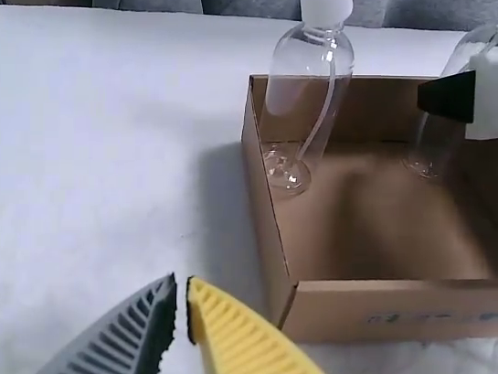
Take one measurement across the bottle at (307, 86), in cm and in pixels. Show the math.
Real size ≈ 4.1 cm
Edge pixels: (269, 79), (344, 93)
Size in pixels = √((344 − 269)² + (93 − 79)²) = 76 px
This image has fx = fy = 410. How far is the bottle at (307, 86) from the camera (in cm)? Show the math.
Depth = focal length × real size ÷ size in pixels = 410 × 4.1 ÷ 76 = 22.1 cm
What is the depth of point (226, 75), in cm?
35.8
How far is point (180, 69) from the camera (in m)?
0.362
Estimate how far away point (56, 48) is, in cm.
38.0
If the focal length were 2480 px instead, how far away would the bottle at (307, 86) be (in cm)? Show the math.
Depth = focal length × real size ÷ size in pixels = 2480 × 4.1 ÷ 76 = 133.8 cm
